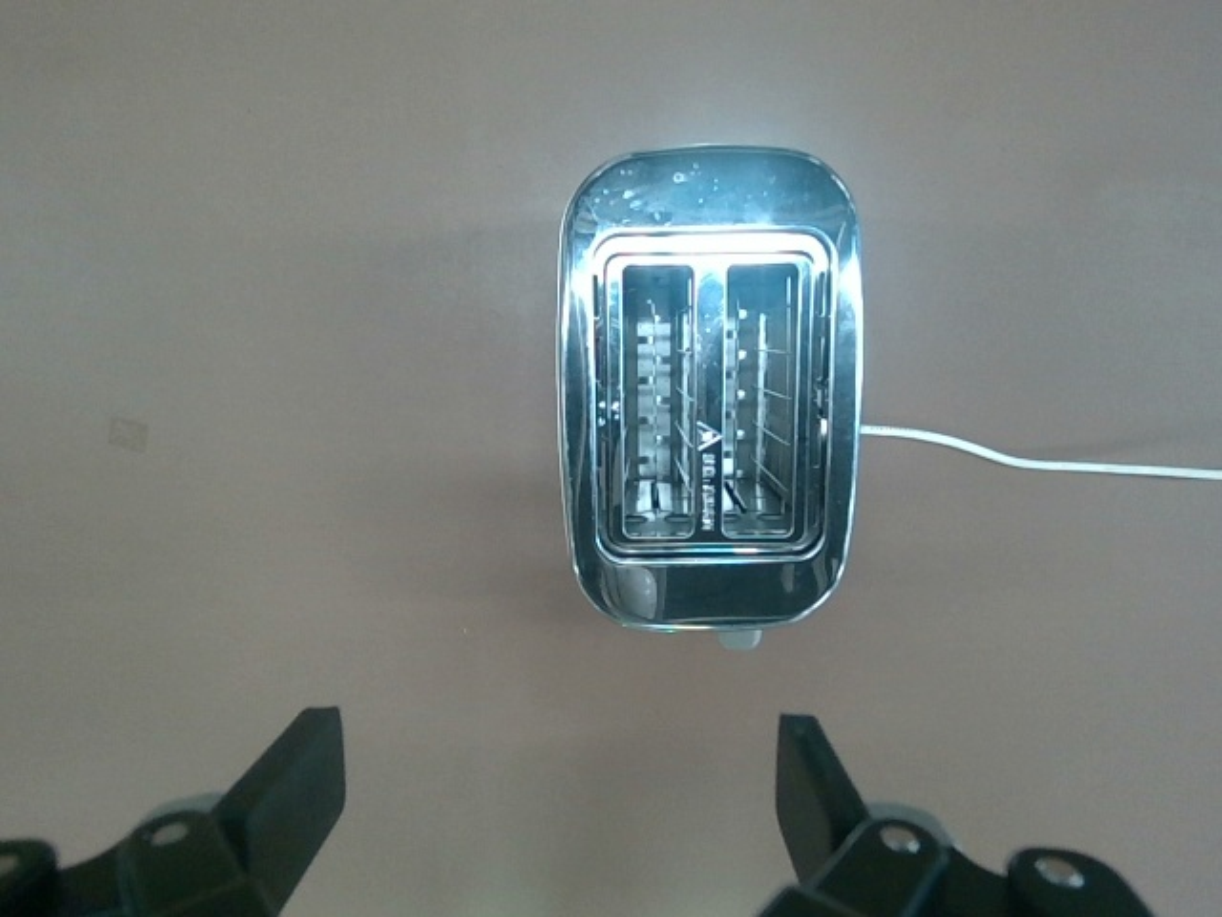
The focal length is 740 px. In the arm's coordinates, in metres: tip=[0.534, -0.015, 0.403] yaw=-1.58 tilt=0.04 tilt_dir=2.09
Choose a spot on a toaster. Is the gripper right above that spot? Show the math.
Toaster: at (707, 423)
Where the gripper would land: (605, 516)
Error right in the image: about 0.053 m
Error up in the image: about 0.048 m
Image right, in the arm's axes = (cos(yaw), sin(yaw)) = (cos(-1.58), sin(-1.58)) = (-0.009, -1.000)
Image up, in the arm's axes = (-sin(yaw), cos(yaw)) = (1.000, -0.009)
Move = error right * image right + error up * image up = 0.053 * (-0.009, -1.000) + 0.048 * (1.000, -0.009) = (0.048, -0.053) m
New position = tip + move = (0.534, -0.015) + (0.048, -0.053) = (0.582, -0.068) m
Distance to move = sqrt(0.048^2 + (-0.053)^2) = 0.072 m
Lined up (within 0.02 m)? 0.072 >= 0.02, so no
